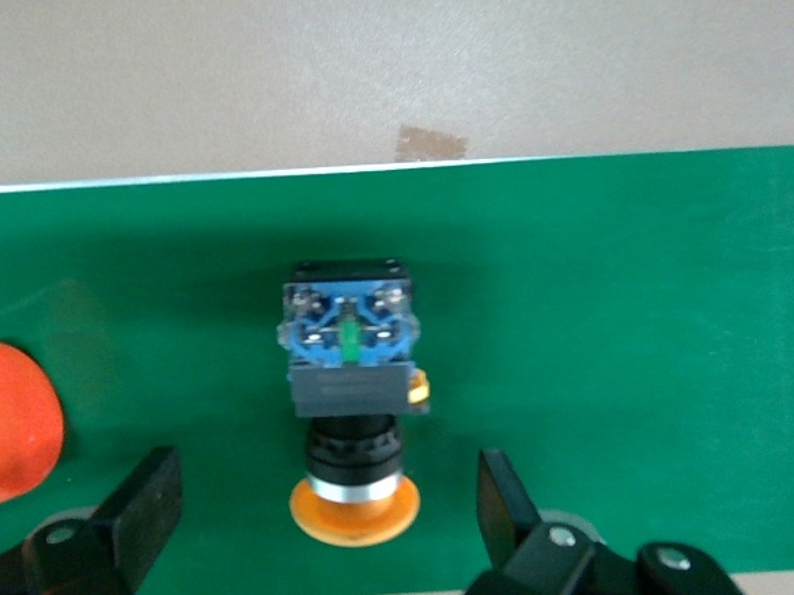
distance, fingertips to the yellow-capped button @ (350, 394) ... 1.3in
